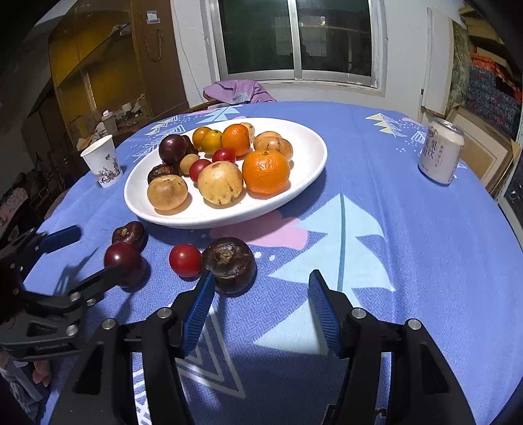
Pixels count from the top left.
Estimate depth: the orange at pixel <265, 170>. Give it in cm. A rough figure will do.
The camera is 18 cm from the orange at pixel <265, 170>.

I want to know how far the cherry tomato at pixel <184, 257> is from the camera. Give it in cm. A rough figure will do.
14 cm.

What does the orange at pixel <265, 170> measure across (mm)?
Close to 44 mm.

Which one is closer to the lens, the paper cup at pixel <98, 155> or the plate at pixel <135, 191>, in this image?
That's the plate.

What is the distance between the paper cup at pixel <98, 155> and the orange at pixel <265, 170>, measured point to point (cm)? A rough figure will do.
Straight line: 30 cm.

